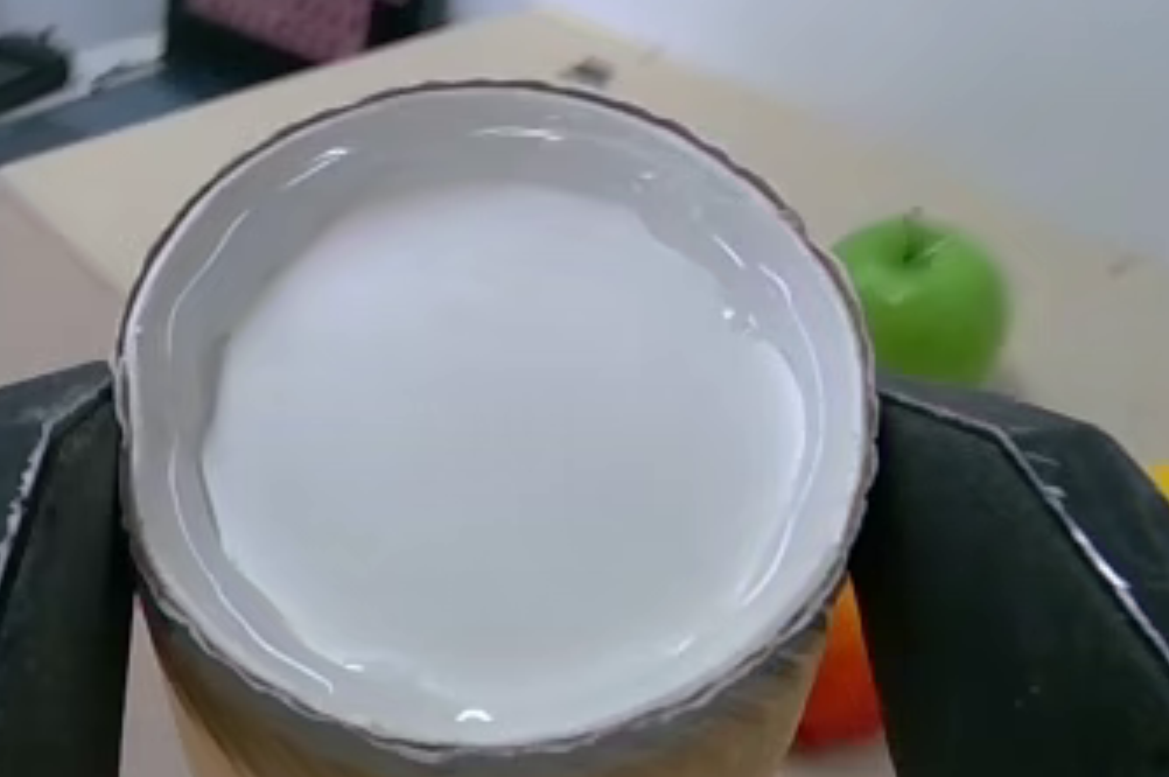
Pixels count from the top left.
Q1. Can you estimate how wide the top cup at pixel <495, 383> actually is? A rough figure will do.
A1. The top cup at pixel <495, 383> has a width of 5 cm.

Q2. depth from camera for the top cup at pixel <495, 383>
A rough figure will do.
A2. Seen from the camera, the top cup at pixel <495, 383> lies at a depth of 10 cm.

